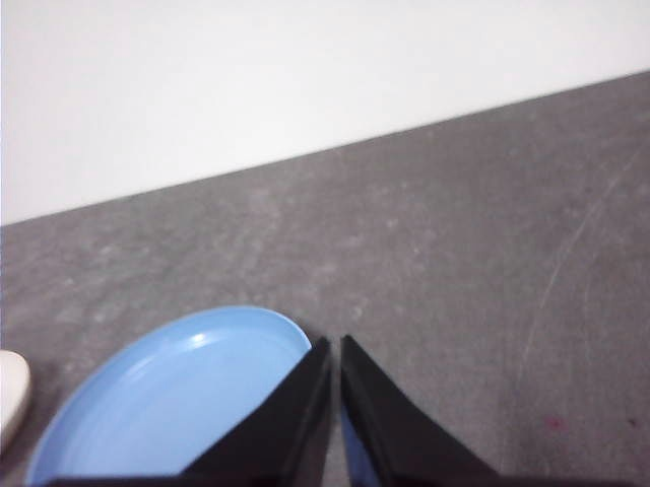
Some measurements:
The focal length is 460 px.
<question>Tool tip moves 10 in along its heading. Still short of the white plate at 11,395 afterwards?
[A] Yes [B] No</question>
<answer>[B] No</answer>
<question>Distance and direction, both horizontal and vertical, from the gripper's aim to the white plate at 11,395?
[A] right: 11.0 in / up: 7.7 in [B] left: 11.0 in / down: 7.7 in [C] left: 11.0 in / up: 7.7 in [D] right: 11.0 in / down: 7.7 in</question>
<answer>[B] left: 11.0 in / down: 7.7 in</answer>
